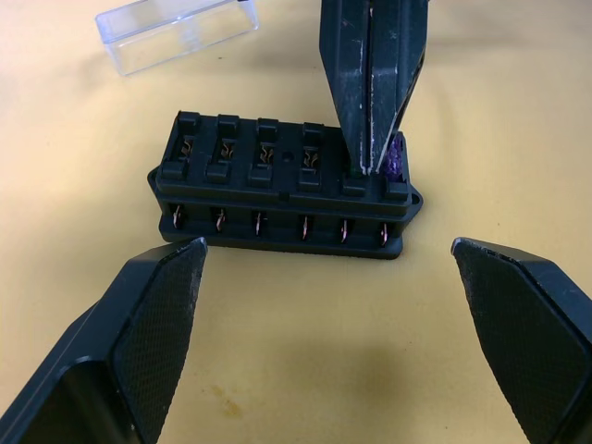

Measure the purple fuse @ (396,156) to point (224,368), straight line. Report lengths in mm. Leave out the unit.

90

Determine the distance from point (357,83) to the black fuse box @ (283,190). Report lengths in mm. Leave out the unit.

40

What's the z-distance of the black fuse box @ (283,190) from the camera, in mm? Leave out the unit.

120

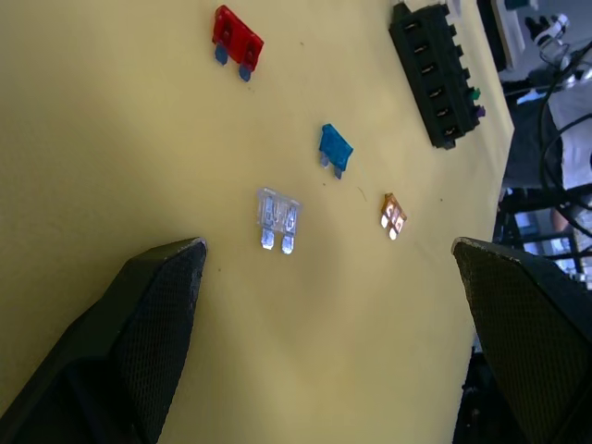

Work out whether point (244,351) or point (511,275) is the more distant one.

point (244,351)

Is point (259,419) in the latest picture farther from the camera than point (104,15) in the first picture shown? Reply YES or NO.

NO

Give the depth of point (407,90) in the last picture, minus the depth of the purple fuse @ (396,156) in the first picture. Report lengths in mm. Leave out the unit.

133

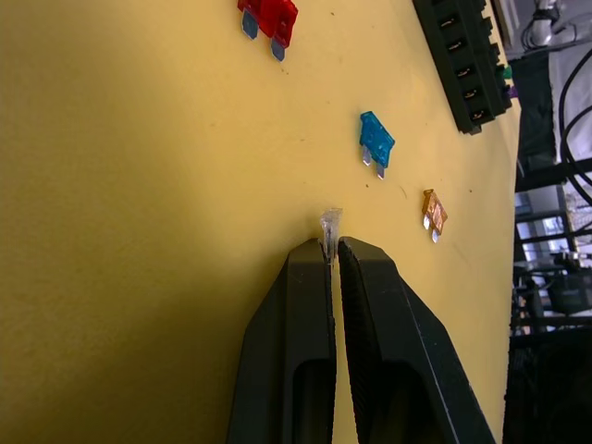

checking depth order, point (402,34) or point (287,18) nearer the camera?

point (287,18)

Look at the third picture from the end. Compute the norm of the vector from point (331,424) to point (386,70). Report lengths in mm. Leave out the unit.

104

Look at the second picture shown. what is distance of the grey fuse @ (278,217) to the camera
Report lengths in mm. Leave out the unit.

119

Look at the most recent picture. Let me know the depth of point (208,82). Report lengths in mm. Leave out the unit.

82

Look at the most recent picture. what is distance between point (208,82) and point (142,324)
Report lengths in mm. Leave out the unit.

53

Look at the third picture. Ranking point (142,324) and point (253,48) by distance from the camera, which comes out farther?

point (253,48)

